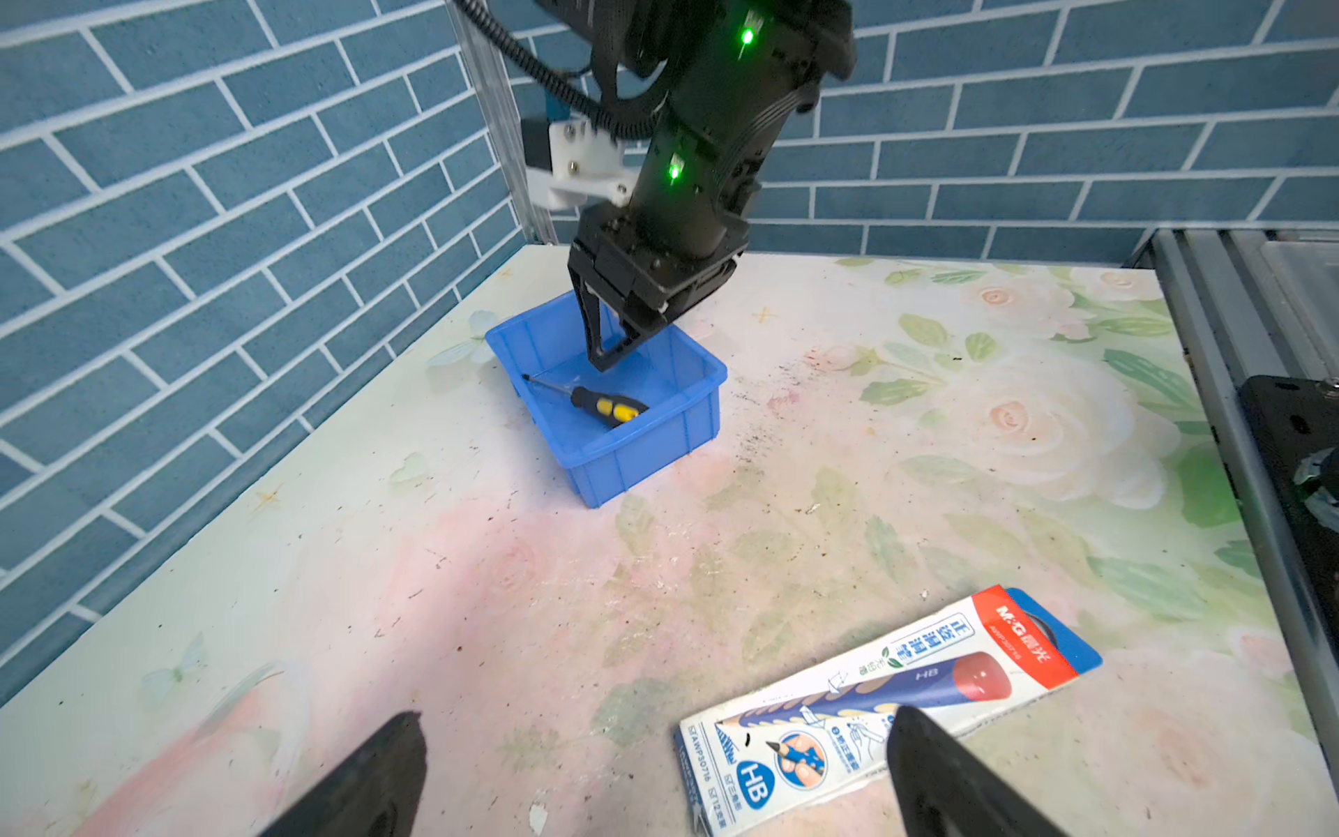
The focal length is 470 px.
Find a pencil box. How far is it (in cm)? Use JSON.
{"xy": [783, 748], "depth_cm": 22.0}
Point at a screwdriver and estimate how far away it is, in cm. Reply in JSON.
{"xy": [602, 408], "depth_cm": 39.0}
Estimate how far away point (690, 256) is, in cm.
25.8
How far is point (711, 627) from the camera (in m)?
0.275
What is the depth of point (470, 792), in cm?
24.1
